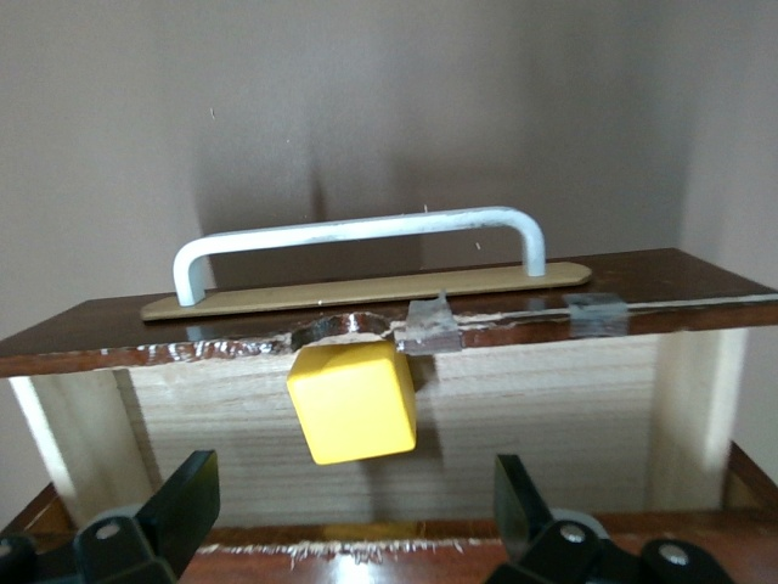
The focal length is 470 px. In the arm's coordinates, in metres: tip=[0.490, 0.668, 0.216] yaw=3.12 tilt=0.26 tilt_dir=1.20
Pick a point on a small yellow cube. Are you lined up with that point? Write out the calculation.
Small yellow cube: at (354, 399)
Going straight down, the gripper lands at: (375, 392)
Gap right in the image: about -0.010 m
Gap up in the image: about -0.003 m
Image right, in the arm's axes = (cos(yaw), sin(yaw)) = (cos(3.12), sin(3.12)) = (-1.000, 0.022)
Image up, in the arm's axes = (-sin(yaw), cos(yaw)) = (-0.022, -1.000)
Move = gap right * image right + gap up * image up = -0.010 * (-1.000, 0.022) + (-0.003) * (-0.022, -1.000) = (0.010, 0.003) m
New position = tip + move = (0.490, 0.668) + (0.010, 0.003) = (0.500, 0.671) m
Length of the move = sqrt(0.010^2 + 0.003^2) = 0.010 m
Lined up (within 0.02 m)? 0.010 < 0.02, so yes
